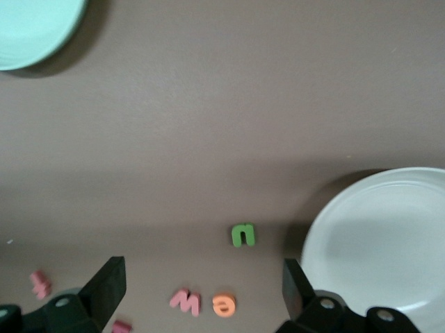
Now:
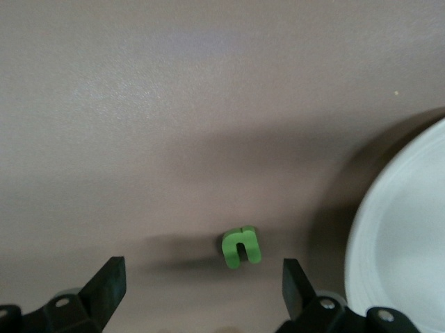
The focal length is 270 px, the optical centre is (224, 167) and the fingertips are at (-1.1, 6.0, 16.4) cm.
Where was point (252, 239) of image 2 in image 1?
[251, 231]
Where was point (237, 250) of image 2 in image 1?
[240, 235]
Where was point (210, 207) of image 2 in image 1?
[228, 207]
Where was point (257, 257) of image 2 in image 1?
[252, 242]
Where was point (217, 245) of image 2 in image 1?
[228, 231]
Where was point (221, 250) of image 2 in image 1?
[230, 235]
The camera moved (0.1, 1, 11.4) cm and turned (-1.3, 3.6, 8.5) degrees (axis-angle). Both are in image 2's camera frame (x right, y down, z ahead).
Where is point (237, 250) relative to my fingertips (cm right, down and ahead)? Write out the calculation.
Same point in image 1: (240, 235)
Lens distortion: small
Corrected for the turn = (240, 235) rotated by (1.3, -3.6, -8.5) degrees = (232, 227)
Shift in y = 227 - 250 = -23 px
Pixels from centre = 227 - 167 = 60 px
Depth = (focal length * move down - pixels from centre * move ahead) / shift = (270 * 1 - 60 * 11.4) / (-23) = (270 - 684) / (-23) = -414 / (-23) = 18.0 cm
Right of the camera = (x - centre x) * depth / focal length = (237 - 224) * 18.0 / 270 = 0.9 cm
Down from the camera = (y - centre y) * depth / focal length = (250 - 167) * 18.0 / 270 = 5.5 cm
Offset = (right, down, depth) - fingertips = (0.9, 5.5, 18.0) - (-1.1, 6.0, 16.4) = (2.0, -0.5, 1.6) cm
Would closing now pinch that exact spot? no
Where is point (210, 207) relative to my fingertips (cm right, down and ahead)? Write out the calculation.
Same point in image 1: (228, 207)
Lens distortion: small
Corrected for the turn = (228, 207) rotated by (1.3, -3.6, -8.5) degrees = (217, 201)
Shift in x = 217 - 210 = 7 px, too small to triangulate
Estimated depth: about 17.7 cm
Right of the camera = (x - centre x) * depth / focal length = (210 - 224) * 17.7 / 270 = -0.9 cm
Down from the camera = (y - centre y) * depth / focal length = (207 - 167) * 17.7 / 270 = 2.6 cm
Offset = (right, down, depth) - fingertips = (-0.9, 2.6, 17.7) - (-1.1, 6.0, 16.4) = (0.2, -3.4, 1.3) cm
Would closing now pinch that exact spot? no
